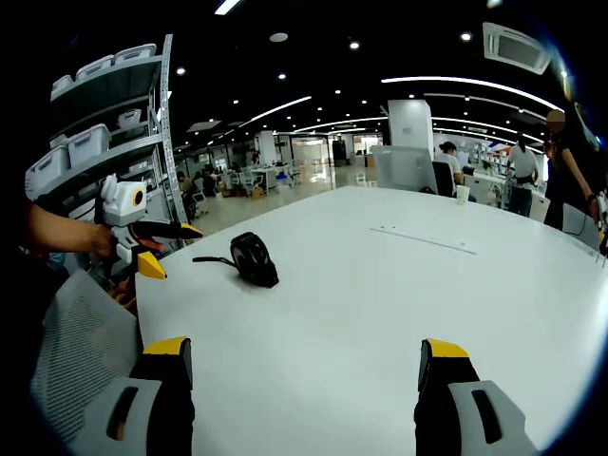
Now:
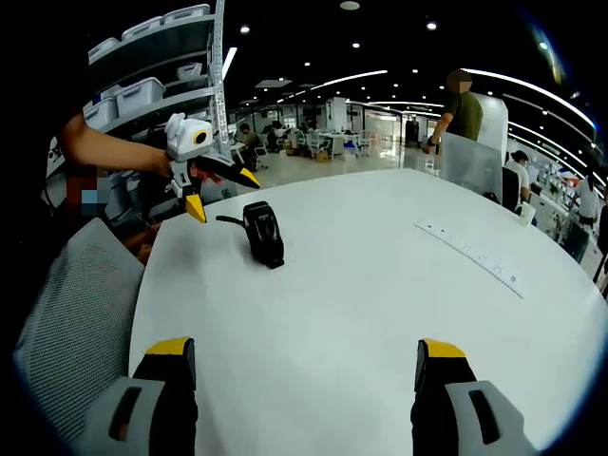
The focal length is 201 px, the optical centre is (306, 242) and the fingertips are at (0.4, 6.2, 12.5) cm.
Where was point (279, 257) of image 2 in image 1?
[275, 276]
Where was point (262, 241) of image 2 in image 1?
[258, 266]
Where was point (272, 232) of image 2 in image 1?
[264, 256]
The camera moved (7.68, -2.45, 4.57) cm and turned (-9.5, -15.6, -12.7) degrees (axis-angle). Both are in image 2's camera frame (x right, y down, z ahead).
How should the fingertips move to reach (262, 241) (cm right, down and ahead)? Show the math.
Same point in image 1: (258, 266)
Lens distortion: small
With the camera's turn undone = (258, 266) rotated by (9.5, 15.6, 12.7) degrees = (313, 228)
Parallax in x = 313 - 262 = 51 px
Pixels from centre = 313 - 306 = 7 px
Depth = (focal length * move right - pixels from centre * move ahead) / parallax = (201 * 7.68 - 7 * 4.57) / 51 = (1543.68 - 31.99) / 51 = 1511.69 / 51 = 29.6 cm
Right of the camera = (x - centre x) * depth / focal length = (262 - 306) * 29.6 / 201 = -6.5 cm
Down from the camera = (y - centre y) * depth / focal length = (241 - 242) * 29.6 / 201 = -0.1 cm
From the fingertips = (right, down, depth) - fingertips = (-6.5, -0.1, 29.6) - (0.4, 6.2, 12.5) = (-6.9, -6.3, 17.1) cm
Would closing now pinch that exact spot? no
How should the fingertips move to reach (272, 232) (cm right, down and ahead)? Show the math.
Same point in image 1: (264, 256)
Lens distortion: small
With the camera's turn undone = (264, 256) rotated by (9.5, 15.6, 12.7) degrees = (321, 219)
Parallax in x = 321 - 272 = 49 px
Pixels from centre = 321 - 306 = 15 px
Depth = (focal length * move right - pixels from centre * move ahead) / parallax = (201 * 7.68 - 15 * 4.57) / 49 = (1543.68 - 68.55) / 49 = 1475.13 / 49 = 30.1 cm
Right of the camera = (x - centre x) * depth / focal length = (272 - 306) * 30.1 / 201 = -5.1 cm
Down from the camera = (y - centre y) * depth / focal length = (232 - 242) * 30.1 / 201 = -1.5 cm
From the fingertips = (right, down, depth) - fingertips = (-5.1, -1.5, 30.1) - (0.4, 6.2, 12.5) = (-5.5, -7.7, 17.6) cm
Would closing now pinch that exact spot? no
